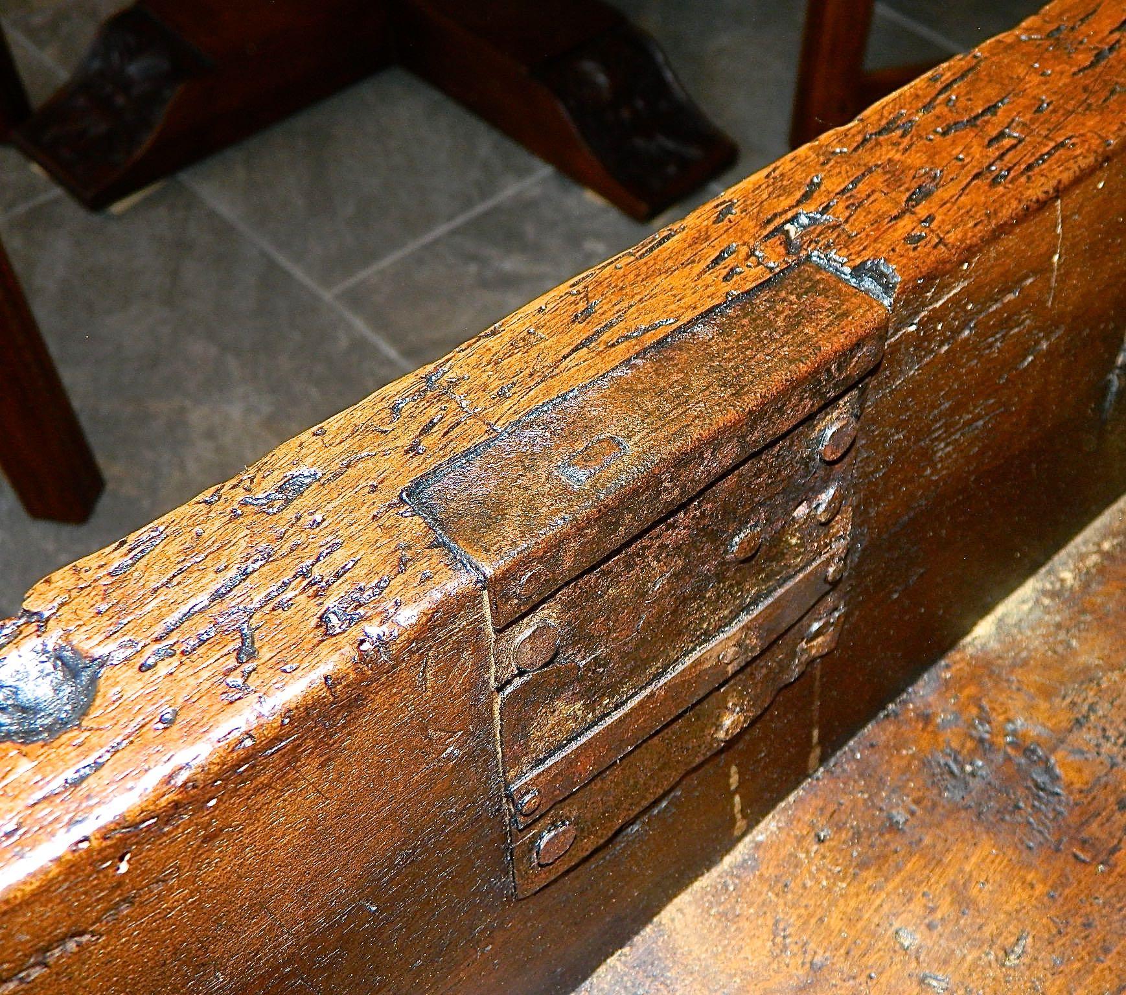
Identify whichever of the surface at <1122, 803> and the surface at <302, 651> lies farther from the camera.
the surface at <1122, 803>
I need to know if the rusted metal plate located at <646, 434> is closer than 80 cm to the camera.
yes
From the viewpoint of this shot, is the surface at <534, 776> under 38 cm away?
no
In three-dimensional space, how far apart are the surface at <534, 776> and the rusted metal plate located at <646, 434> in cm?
9.7 cm
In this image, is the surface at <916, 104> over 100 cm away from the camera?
no
